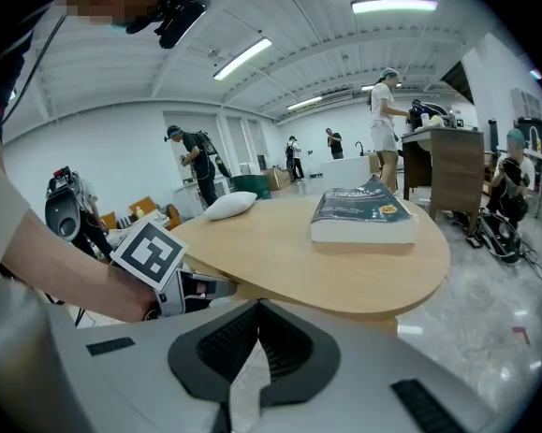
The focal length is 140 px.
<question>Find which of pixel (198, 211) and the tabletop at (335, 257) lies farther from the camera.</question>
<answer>pixel (198, 211)</answer>
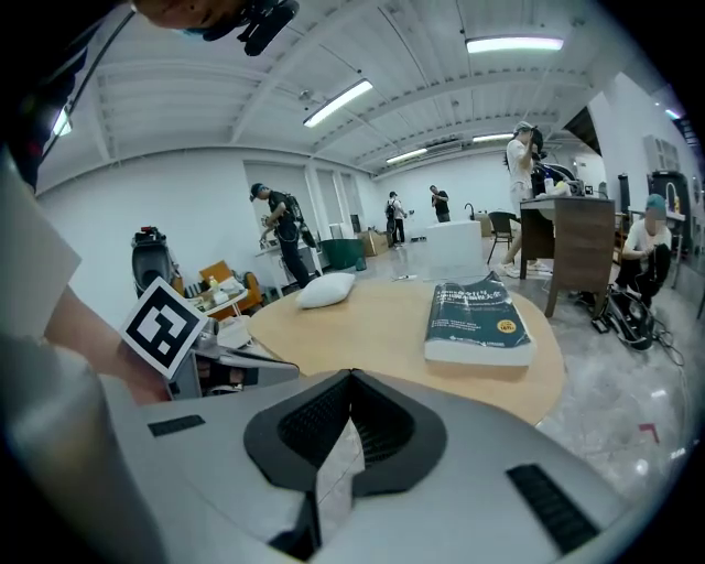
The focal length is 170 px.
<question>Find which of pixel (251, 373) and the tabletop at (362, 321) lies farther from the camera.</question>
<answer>the tabletop at (362, 321)</answer>
